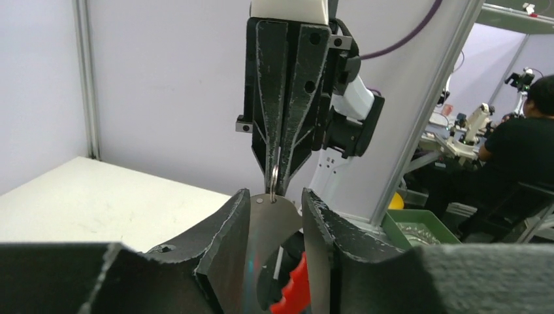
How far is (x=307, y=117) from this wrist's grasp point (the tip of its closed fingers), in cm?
10.1

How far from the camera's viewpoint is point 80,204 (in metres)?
0.762

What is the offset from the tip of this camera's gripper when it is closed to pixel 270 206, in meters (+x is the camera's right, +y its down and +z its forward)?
(-0.005, 0.011, 0.029)

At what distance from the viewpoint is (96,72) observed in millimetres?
894

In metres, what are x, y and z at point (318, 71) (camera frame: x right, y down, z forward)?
(0.028, -0.064, 0.207)

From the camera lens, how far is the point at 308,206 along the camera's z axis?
0.120 metres

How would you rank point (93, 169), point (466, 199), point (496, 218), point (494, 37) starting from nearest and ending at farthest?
point (93, 169) → point (496, 218) → point (466, 199) → point (494, 37)

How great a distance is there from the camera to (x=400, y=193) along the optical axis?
2412 millimetres

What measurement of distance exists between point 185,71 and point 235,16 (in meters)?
0.222

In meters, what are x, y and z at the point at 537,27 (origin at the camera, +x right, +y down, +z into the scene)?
(2.200, -1.131, 2.404)

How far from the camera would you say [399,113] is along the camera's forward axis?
79.7cm

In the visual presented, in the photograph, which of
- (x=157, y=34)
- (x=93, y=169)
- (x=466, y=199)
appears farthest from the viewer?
(x=466, y=199)

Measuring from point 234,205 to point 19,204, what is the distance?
0.892 meters

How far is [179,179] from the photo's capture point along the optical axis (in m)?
1.015

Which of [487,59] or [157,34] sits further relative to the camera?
[487,59]

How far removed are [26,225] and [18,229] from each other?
0.054ft

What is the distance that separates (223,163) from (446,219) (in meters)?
2.164

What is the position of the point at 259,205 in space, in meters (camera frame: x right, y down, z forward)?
(-0.014, 0.028, 0.177)

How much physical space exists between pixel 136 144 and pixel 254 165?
0.425m

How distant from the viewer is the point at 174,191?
895 mm

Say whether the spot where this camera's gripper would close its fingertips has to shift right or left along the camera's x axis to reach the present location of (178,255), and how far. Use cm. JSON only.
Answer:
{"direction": "left", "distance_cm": 2.2}

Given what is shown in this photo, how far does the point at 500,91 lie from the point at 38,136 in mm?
3661

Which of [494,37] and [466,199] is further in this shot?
[494,37]

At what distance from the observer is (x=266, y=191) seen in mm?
182

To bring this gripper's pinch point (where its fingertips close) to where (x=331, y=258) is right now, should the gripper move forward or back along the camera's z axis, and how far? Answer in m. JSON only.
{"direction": "back", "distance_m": 0.079}

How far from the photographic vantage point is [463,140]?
6.163 feet

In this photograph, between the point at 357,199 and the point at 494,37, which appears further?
the point at 494,37
